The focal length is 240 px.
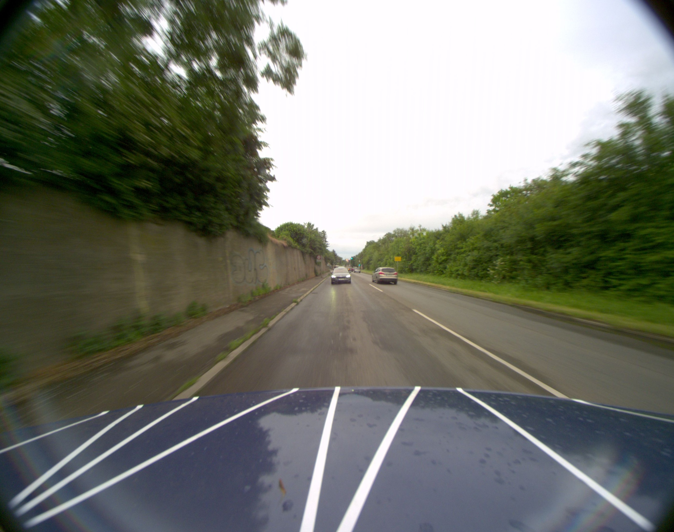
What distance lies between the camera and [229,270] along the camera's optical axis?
8.85 metres

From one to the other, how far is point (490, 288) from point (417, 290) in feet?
14.6

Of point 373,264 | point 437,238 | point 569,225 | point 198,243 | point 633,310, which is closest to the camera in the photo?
point 198,243

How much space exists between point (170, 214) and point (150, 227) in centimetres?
86

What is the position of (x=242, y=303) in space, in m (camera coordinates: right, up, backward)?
(-3.82, -1.38, -9.48)

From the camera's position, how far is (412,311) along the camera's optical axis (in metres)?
8.35

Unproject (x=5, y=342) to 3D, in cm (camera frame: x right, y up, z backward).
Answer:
(-408, -91, -291)

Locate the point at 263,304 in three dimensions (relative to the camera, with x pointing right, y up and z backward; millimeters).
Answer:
(-3247, -1539, -10242)

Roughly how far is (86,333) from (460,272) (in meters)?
22.9

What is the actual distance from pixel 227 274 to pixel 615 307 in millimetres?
14241

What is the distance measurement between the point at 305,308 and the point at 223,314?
3015 millimetres

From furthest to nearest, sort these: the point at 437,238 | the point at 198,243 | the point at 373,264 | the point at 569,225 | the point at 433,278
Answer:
the point at 373,264
the point at 437,238
the point at 433,278
the point at 569,225
the point at 198,243

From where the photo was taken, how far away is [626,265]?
30.0 feet

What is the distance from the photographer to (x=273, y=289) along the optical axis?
14232 mm

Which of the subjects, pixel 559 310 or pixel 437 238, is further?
pixel 437 238

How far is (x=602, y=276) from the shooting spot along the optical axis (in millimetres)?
10131

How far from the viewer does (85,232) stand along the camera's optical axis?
395 cm

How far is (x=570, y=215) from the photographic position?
35.3 feet

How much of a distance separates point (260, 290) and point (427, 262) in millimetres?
23663

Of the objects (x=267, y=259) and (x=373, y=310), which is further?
(x=267, y=259)

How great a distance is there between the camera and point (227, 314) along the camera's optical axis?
788cm

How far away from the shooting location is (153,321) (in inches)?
199
